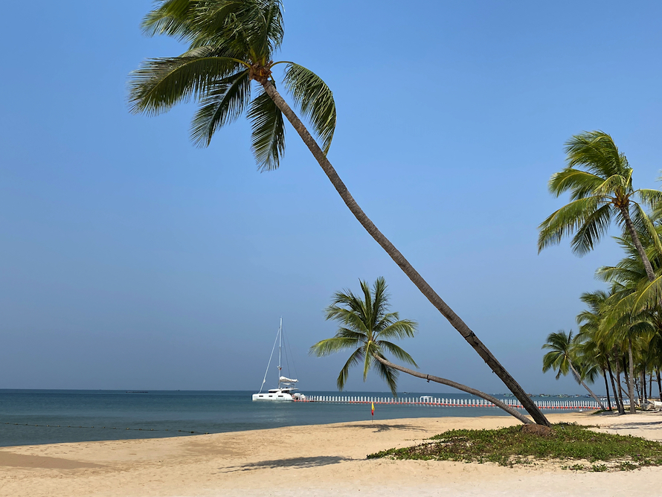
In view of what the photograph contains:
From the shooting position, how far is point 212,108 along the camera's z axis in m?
11.9

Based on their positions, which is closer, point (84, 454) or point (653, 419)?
point (84, 454)

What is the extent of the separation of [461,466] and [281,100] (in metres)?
8.06

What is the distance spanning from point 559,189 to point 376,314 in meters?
10.2

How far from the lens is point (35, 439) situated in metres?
24.3

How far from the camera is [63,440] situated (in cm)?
2397

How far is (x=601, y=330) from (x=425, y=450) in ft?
59.2

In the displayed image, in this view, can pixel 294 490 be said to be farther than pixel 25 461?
No

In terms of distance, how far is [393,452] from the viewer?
12585 mm

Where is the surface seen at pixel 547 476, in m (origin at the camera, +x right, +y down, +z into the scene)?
(3.65, 3.84, 9.21)

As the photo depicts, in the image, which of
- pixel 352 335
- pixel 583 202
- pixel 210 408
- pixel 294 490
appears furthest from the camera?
pixel 210 408

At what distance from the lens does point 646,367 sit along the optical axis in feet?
137

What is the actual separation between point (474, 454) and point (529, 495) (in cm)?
355

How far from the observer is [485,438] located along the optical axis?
41.0 ft

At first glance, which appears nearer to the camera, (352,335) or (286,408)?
(352,335)

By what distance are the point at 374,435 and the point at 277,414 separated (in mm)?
29153

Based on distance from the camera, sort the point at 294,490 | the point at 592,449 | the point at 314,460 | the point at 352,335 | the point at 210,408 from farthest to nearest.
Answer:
the point at 210,408 → the point at 352,335 → the point at 314,460 → the point at 592,449 → the point at 294,490

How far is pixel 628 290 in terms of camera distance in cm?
2318

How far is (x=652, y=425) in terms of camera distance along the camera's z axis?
22832 millimetres

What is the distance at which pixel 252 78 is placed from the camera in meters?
11.1

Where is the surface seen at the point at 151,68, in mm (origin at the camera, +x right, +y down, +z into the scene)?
(-3368, -3381, 10004)

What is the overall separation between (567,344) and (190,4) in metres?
46.2

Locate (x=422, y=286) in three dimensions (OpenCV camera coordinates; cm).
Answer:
(196, 82, 1164)
